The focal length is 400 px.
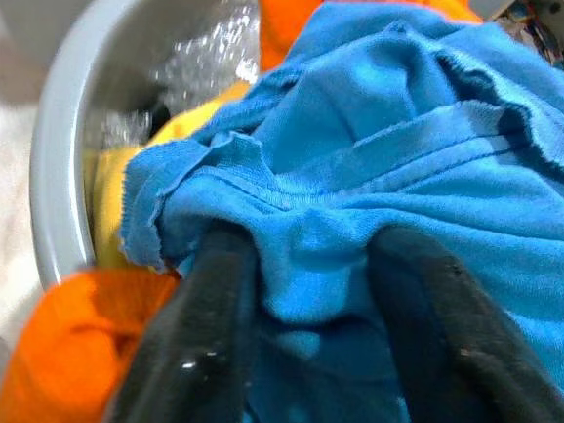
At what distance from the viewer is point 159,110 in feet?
0.79

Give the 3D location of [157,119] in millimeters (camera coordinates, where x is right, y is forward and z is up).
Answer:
(-74, 235, 54)

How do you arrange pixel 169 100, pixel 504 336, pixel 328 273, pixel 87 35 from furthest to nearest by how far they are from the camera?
pixel 169 100 → pixel 87 35 → pixel 328 273 → pixel 504 336

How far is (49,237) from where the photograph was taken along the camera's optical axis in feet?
0.40

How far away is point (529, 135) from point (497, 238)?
0.113ft

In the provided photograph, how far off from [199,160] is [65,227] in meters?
0.05

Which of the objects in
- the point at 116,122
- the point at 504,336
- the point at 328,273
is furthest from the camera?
the point at 116,122

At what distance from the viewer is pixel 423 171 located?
10.8cm

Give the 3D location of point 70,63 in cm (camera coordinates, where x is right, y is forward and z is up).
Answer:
(-8.2, 15.4, 5.7)

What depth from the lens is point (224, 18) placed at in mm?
232

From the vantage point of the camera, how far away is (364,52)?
0.383ft

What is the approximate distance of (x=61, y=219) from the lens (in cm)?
12.2

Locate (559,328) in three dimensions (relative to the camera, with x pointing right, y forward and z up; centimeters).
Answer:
(7.2, 9.8, -3.0)

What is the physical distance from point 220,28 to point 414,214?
182 mm

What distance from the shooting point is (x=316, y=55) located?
0.13m

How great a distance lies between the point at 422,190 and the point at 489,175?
0.02 meters

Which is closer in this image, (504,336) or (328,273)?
(504,336)

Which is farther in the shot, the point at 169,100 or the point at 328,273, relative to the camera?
the point at 169,100

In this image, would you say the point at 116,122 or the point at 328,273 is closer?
the point at 328,273

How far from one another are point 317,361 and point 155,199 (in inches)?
2.42

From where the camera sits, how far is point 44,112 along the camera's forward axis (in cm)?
14.4

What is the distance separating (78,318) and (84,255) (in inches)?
0.85

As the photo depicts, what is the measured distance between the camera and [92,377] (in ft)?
0.32
